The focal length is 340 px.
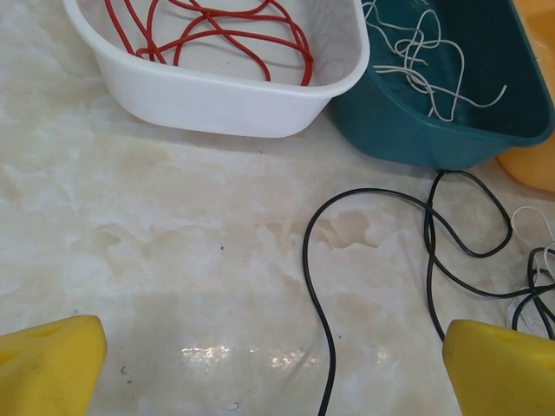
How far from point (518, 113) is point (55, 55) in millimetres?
337

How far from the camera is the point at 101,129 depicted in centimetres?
20.5

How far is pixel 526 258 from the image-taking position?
27.7cm

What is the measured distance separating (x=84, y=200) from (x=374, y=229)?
0.185m

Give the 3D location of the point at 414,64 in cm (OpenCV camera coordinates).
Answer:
(13.4, -13.8, 31.8)

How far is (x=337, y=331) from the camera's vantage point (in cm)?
20.5

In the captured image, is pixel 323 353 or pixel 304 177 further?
pixel 304 177

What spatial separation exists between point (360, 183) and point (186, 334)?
15.7 cm

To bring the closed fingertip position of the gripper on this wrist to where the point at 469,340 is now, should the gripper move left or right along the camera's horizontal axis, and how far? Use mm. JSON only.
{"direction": "right", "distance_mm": 48}

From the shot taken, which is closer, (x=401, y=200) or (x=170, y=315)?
(x=170, y=315)

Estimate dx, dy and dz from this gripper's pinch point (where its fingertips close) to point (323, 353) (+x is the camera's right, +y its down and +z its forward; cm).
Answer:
(2.9, 4.8, 10.4)

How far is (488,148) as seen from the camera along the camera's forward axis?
0.747ft

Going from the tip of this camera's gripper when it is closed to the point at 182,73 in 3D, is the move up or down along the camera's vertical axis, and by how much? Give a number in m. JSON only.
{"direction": "up", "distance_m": 0.098}

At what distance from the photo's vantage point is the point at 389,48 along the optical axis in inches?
12.39

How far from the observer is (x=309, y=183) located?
238mm

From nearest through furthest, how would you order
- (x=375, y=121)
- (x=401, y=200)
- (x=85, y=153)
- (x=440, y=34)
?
(x=85, y=153) → (x=375, y=121) → (x=401, y=200) → (x=440, y=34)

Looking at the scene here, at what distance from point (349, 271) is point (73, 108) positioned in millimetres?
199

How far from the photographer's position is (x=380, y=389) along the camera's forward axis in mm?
200

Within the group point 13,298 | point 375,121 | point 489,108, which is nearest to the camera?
point 13,298

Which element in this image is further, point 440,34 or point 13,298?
point 440,34

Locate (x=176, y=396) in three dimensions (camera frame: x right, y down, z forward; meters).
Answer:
(-0.047, 0.092, 0.167)

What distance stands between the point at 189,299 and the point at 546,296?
276 mm

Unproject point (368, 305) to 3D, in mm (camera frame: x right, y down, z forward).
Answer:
(62, 61, 218)

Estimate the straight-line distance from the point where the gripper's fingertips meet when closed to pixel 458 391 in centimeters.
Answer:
5.0

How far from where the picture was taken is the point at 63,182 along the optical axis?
188mm

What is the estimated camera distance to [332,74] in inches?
8.90

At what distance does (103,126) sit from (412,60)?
0.271 m
